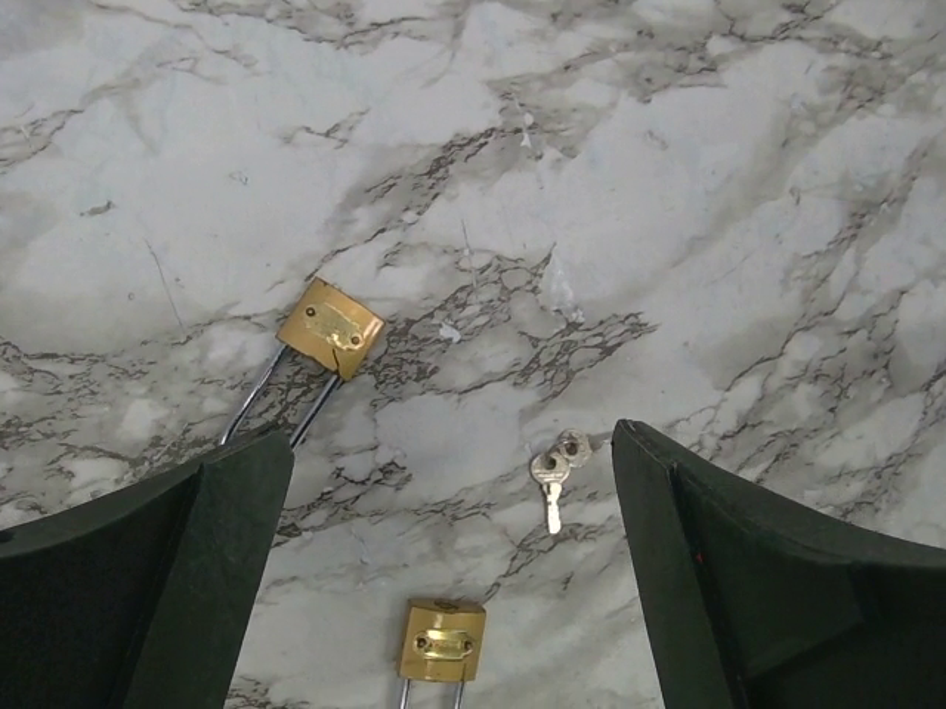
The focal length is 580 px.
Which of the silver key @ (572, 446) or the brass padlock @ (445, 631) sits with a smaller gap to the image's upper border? The silver key.
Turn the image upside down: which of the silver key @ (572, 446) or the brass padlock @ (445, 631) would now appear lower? The silver key.
